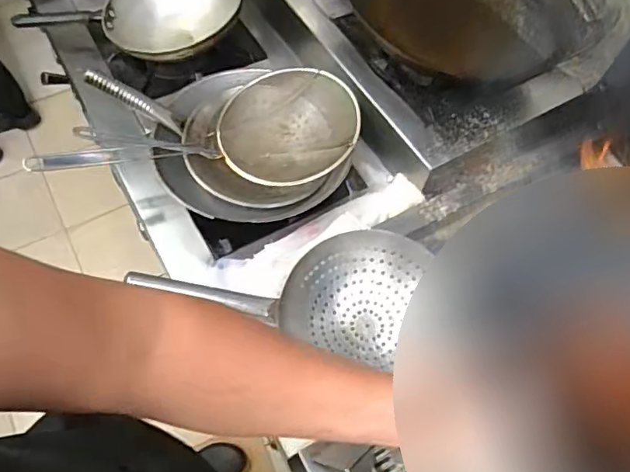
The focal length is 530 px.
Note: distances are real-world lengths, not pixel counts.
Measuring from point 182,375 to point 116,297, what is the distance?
0.071m

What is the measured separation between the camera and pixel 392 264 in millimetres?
783

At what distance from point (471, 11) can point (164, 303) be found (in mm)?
937

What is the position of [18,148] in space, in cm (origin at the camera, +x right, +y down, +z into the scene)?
(-99.7, -29.4, 175.5)

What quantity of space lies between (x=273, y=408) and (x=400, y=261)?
416mm

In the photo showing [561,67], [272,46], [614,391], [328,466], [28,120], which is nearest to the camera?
[328,466]

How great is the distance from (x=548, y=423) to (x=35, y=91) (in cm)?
183.4

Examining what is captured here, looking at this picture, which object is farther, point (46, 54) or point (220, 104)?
point (46, 54)

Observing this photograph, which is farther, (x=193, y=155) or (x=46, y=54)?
(x=46, y=54)

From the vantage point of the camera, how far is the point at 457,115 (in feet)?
2.821

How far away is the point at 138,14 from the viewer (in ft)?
3.448

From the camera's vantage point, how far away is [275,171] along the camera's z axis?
33.84 inches

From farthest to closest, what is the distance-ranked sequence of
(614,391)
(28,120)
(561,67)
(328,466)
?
(28,120), (561,67), (614,391), (328,466)

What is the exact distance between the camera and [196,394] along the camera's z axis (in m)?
0.375

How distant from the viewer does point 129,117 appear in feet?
3.179

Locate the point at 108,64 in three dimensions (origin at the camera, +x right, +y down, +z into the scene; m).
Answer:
(-0.413, -0.343, 1.044)

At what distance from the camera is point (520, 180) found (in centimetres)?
89.3

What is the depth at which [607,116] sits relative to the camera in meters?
0.831

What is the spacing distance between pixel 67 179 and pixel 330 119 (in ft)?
3.410

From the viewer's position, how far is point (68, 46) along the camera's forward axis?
1032 millimetres

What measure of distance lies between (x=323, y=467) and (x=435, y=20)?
0.881m

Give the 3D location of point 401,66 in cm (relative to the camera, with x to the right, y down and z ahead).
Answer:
(14.8, -29.2, 90.5)
